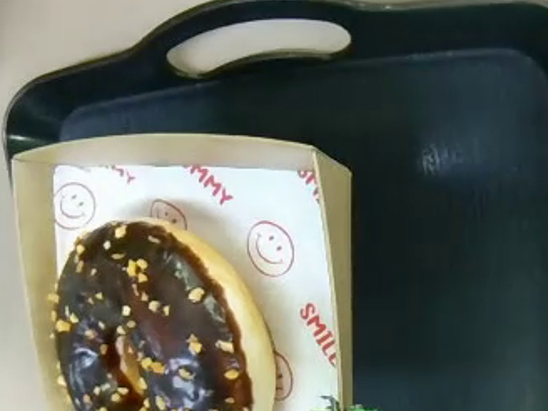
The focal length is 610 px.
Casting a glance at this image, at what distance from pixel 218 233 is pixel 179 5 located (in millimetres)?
157

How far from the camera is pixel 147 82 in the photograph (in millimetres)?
288

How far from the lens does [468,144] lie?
0.833 feet

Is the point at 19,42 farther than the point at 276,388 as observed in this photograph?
Yes

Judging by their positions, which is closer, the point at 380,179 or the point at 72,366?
the point at 72,366

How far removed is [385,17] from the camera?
0.769 feet

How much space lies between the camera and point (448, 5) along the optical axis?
0.225m

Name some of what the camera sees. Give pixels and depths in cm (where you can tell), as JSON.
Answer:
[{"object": "chocolate donut", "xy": [159, 355], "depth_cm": 17.1}, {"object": "cardboard box", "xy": [181, 151]}]

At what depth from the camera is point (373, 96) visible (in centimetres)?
26.3

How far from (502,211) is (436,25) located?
0.086m

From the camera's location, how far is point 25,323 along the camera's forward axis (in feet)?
1.206

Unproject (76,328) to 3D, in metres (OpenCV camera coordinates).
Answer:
(-0.064, 0.038, 0.186)

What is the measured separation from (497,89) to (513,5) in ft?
0.130

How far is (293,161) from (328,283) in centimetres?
3.4

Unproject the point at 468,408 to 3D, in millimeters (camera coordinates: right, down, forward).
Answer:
(97, 101, 281)

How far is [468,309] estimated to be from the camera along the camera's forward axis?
27.0cm

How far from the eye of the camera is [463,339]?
27.4cm

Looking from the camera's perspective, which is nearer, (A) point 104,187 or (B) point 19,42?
(A) point 104,187
